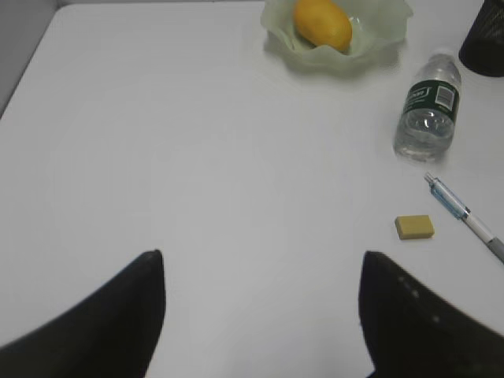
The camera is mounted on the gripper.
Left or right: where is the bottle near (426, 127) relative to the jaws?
right

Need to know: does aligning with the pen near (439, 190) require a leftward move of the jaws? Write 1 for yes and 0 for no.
0

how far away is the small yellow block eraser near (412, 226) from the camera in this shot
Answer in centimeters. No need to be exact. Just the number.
39

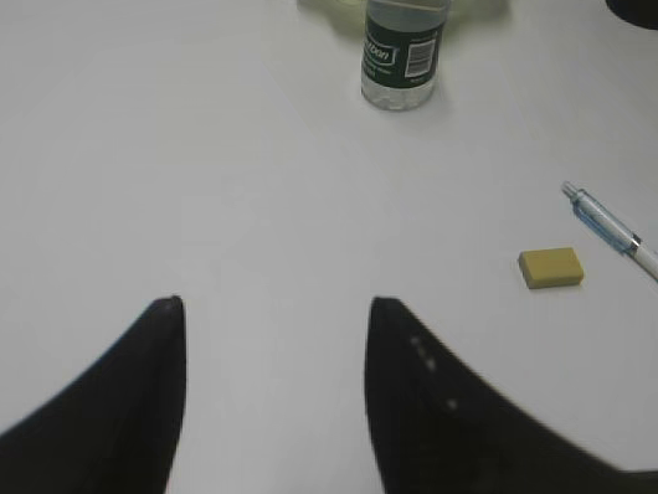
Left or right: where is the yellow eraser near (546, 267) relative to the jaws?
right

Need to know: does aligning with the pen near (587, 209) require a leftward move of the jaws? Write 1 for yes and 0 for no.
0

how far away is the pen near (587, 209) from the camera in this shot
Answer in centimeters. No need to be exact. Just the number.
41

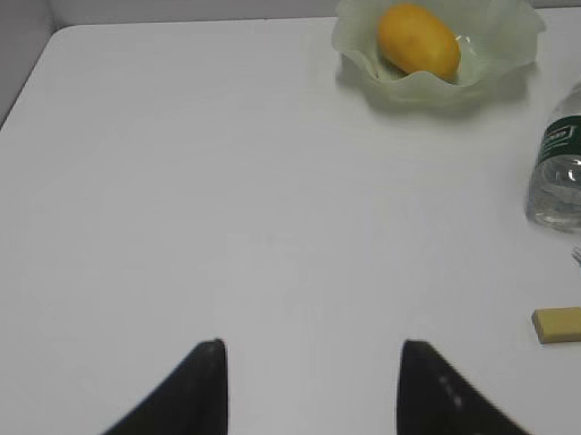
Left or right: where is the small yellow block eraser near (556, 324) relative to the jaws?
right

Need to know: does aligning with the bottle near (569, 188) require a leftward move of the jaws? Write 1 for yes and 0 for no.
0

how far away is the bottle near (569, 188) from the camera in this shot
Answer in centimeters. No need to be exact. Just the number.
42

